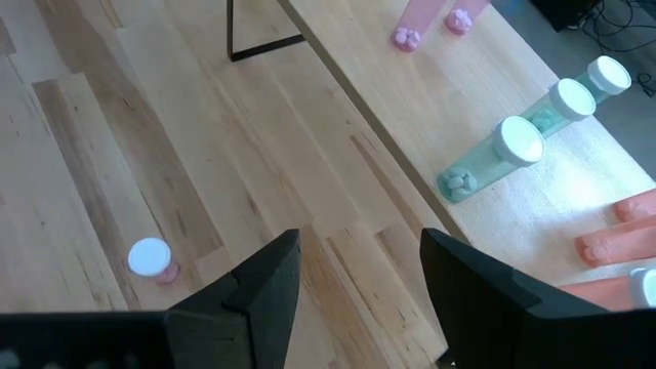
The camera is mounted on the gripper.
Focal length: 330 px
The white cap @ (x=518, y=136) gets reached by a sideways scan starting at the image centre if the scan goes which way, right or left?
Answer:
right
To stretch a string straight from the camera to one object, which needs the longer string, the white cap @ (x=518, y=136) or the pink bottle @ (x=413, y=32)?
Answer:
the pink bottle
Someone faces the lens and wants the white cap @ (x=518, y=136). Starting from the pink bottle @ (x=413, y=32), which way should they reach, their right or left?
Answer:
left
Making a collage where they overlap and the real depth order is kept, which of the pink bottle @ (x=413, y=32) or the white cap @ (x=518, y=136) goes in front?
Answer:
the white cap
